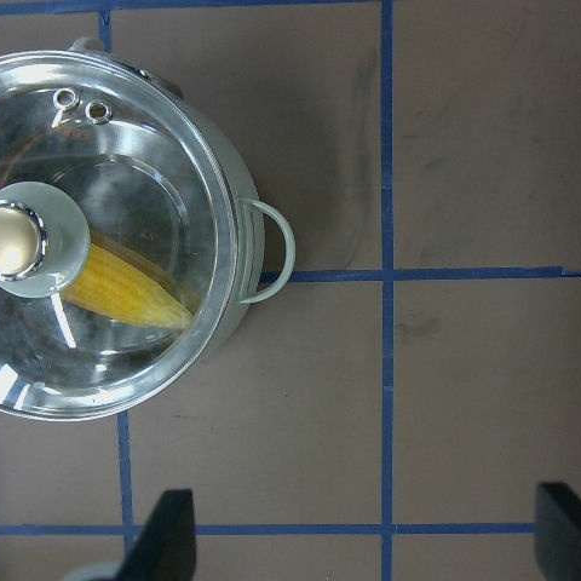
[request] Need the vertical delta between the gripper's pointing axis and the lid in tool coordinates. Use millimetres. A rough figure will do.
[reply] 69 mm up
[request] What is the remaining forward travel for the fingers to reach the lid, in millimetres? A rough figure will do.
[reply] ~176 mm
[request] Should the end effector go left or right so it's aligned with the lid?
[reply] left
